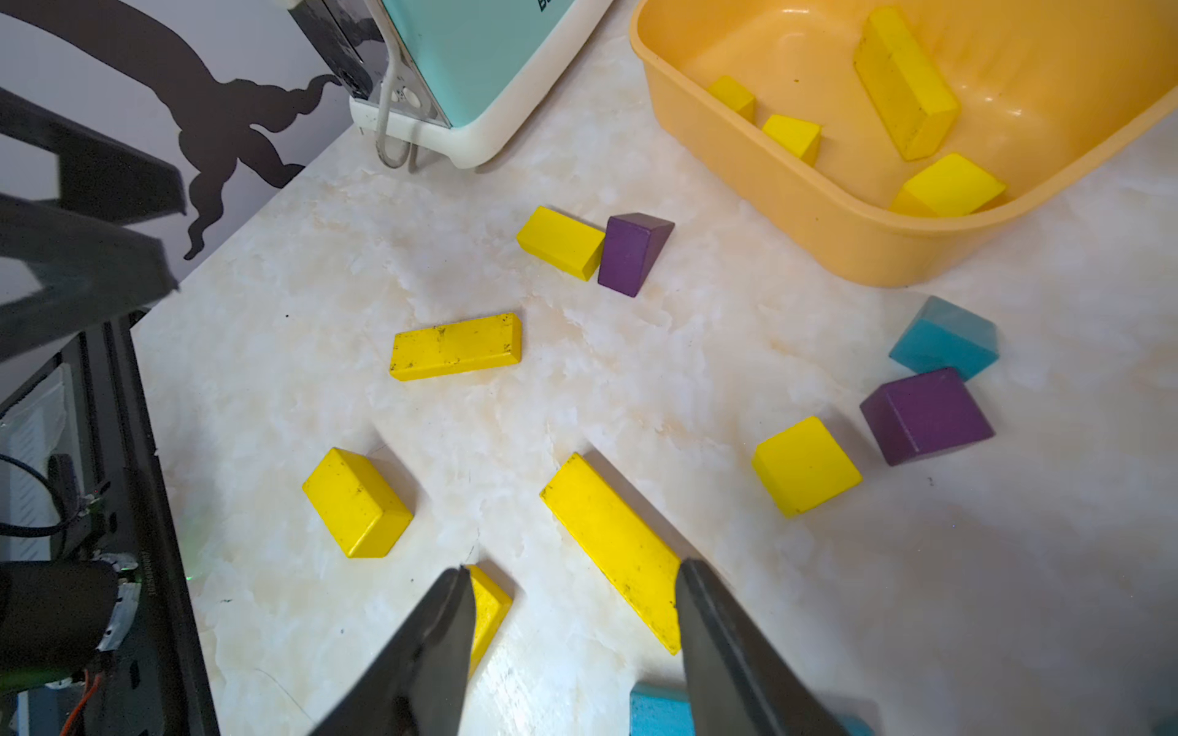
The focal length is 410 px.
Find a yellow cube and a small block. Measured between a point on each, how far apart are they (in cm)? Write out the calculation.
Yellow cube: pixel (365, 517), depth ≈ 22.6 cm
Small block: pixel (476, 343), depth ≈ 26.7 cm
Gap across the image ≈ 10.3 cm
Depth gap = 26.7 - 22.6 = 4.1 cm
Distance = √(gap across the image² + depth gap²) = √(10.3² + 4.1²) = 11.1 cm
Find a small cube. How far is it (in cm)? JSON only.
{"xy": [922, 412], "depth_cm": 17.2}
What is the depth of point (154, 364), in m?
0.377
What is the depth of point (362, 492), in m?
0.233
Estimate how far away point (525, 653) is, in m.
0.205
